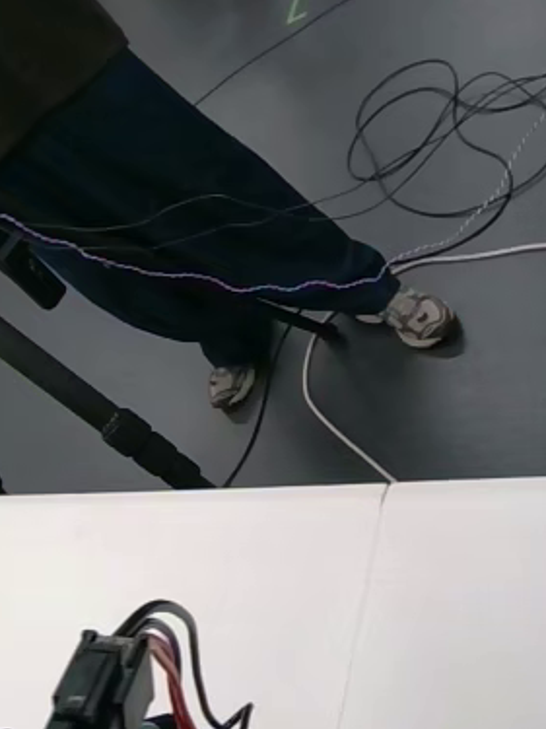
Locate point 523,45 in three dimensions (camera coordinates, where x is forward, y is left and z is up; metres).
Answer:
(1.678, -0.563, 0.717)

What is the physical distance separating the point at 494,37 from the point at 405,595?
1.656 metres

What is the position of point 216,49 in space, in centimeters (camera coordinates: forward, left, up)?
(271.9, 20.3, 113.8)

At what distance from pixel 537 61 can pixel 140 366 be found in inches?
47.17

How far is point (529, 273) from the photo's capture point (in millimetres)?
1272

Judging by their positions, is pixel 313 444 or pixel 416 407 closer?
pixel 416 407

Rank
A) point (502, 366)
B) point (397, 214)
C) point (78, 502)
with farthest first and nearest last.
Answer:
1. point (397, 214)
2. point (502, 366)
3. point (78, 502)

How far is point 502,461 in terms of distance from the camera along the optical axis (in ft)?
3.663

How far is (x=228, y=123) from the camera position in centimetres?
233.9

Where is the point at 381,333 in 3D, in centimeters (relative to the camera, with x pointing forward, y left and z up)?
(142.5, -20.3, 5.9)

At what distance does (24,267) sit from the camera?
36.63 inches

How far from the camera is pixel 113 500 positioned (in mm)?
656

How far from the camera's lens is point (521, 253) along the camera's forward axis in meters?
1.309

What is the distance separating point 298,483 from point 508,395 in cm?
43.0

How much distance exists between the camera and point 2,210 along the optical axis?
831 mm

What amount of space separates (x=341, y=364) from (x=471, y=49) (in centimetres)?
89.4

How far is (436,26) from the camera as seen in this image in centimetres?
193.7

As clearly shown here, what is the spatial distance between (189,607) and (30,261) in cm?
54.4

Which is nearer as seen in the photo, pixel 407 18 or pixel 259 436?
pixel 259 436

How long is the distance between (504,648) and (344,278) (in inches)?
39.72

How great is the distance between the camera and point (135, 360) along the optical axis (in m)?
2.051

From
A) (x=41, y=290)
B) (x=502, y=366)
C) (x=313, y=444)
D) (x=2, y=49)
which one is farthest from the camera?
(x=313, y=444)

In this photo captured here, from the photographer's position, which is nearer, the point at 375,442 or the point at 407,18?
the point at 375,442
